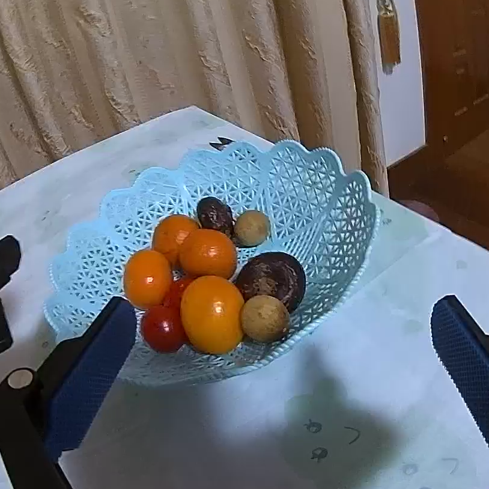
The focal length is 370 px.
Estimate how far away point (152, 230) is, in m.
0.286
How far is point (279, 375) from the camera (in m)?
0.181
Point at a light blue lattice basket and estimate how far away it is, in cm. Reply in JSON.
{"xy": [322, 214], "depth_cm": 25.5}
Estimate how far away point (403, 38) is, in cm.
121.6
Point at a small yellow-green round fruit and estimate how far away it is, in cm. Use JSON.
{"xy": [265, 319], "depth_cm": 17.6}
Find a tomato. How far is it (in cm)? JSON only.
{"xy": [162, 330], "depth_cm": 19.0}
